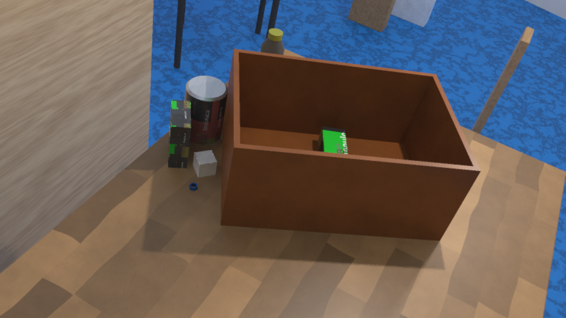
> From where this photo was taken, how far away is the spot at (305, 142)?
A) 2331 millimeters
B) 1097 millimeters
B
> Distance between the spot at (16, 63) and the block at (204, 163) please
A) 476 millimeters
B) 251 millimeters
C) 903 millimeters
A
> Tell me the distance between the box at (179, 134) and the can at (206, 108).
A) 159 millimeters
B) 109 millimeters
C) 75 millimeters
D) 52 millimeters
C
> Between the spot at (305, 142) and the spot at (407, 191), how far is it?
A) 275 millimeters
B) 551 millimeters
A
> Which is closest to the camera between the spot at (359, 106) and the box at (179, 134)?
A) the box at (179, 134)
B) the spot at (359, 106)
A
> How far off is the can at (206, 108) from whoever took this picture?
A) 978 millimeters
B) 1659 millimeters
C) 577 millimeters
A
